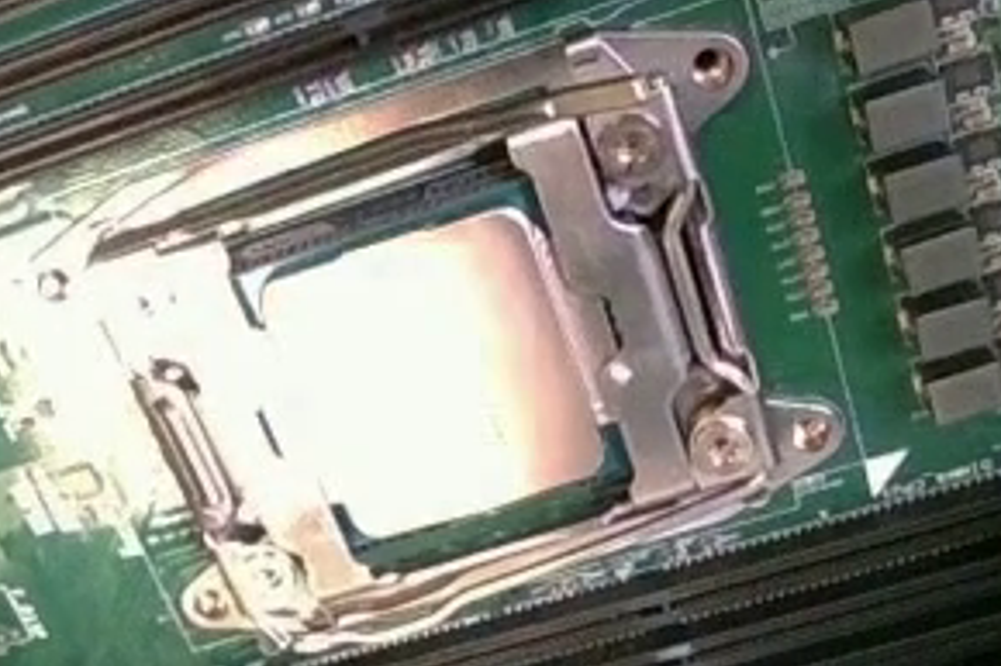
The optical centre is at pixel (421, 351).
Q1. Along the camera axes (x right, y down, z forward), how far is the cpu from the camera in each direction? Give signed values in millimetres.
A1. (0, 4, 188)

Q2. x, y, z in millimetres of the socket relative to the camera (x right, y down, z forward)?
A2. (35, -9, 184)

